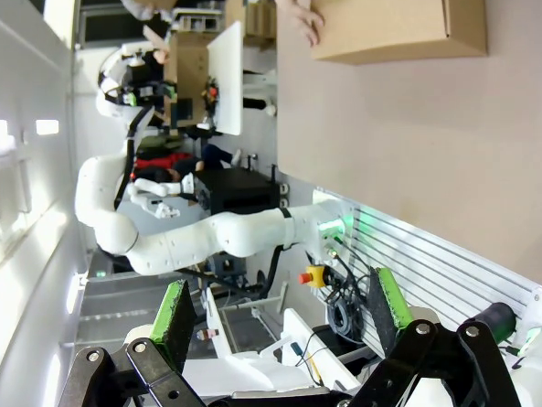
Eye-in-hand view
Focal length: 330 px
**At what distance from the camera does the spot at pixel (490, 32) appear?**
Maybe 0.36 m.

**Let me check the distance from the box at pixel (403, 20) to the spot at pixel (111, 305).**
I'd say 4.75 m.

**Estimate how far the spot at pixel (35, 122) lies from the spot at pixel (41, 286) in the physical scene.**
1.84 m

**nearer the camera? the box at pixel (403, 20) or the spot at pixel (41, 286)**
The box at pixel (403, 20), by the look of it.

**How far is the spot at pixel (35, 122) from me, looking through this camera?**
I'd estimate 3.05 m.

